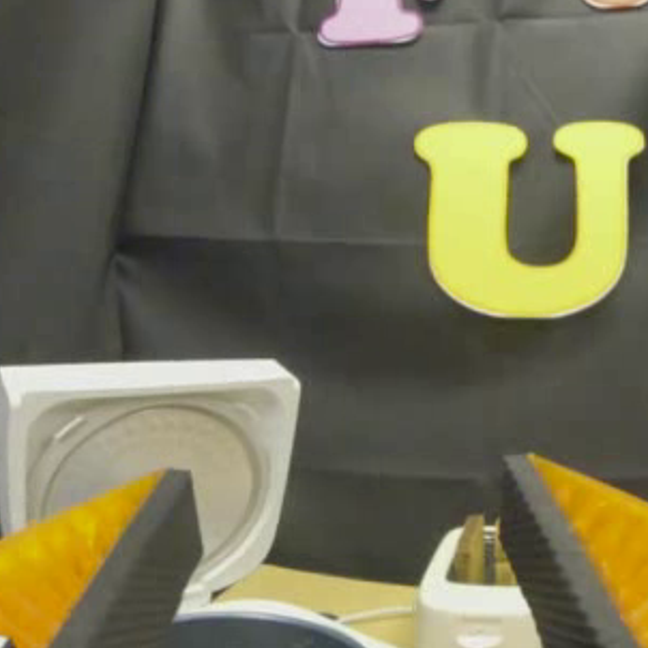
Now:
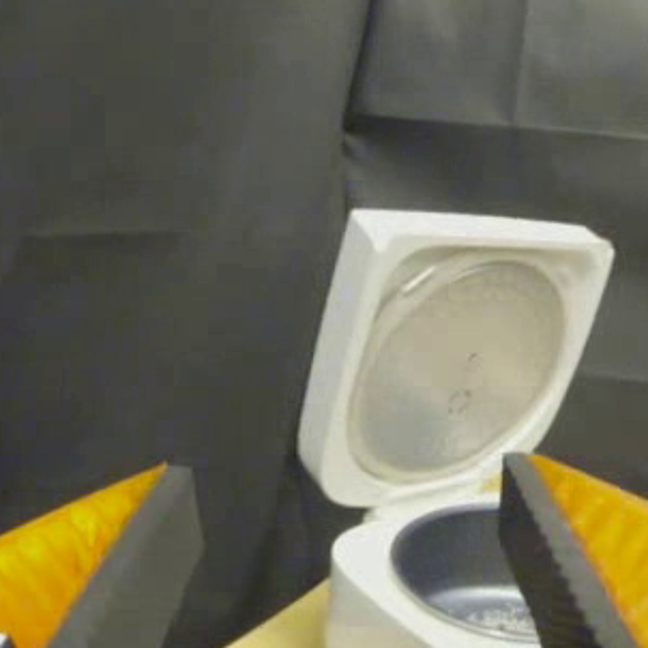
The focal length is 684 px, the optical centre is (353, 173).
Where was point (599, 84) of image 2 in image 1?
[358, 190]
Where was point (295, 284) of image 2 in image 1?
hidden
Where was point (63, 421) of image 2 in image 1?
out of view
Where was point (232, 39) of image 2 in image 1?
out of view
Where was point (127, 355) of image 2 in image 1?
out of view
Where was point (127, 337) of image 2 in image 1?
out of view
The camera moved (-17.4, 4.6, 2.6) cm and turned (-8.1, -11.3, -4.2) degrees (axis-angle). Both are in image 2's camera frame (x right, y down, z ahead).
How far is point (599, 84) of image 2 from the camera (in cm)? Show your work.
In image 1: (358, 190)
Lens distortion: too large to triangulate
Estimated depth ≈ 105.5 cm
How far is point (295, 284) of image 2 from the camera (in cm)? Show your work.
In image 1: hidden, so can't triangulate
Estimated depth ≈ 109.9 cm
